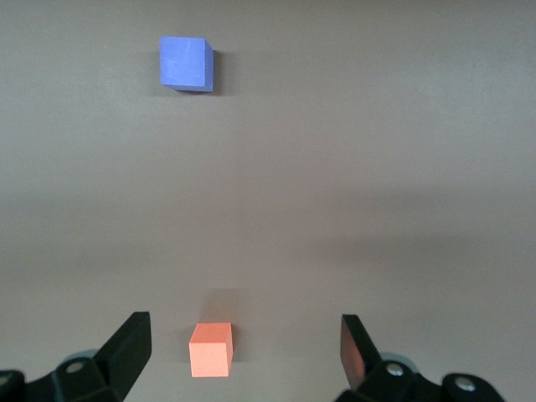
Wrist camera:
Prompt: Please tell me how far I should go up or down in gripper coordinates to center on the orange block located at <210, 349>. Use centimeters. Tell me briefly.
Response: Move the gripper 21.7 cm down.

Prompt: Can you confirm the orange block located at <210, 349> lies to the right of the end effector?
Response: no

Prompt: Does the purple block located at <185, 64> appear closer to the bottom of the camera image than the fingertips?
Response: No.

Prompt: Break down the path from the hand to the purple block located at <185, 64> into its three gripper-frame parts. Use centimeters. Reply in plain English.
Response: To get to the purple block located at <185, 64>: 9.7 cm left, 20.8 cm up and 28.4 cm forward.

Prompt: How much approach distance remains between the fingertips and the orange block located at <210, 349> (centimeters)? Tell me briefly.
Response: The orange block located at <210, 349> is 33.2 cm ahead.

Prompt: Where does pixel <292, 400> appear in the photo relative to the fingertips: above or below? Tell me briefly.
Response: In the photo, pixel <292, 400> is below the fingertips.

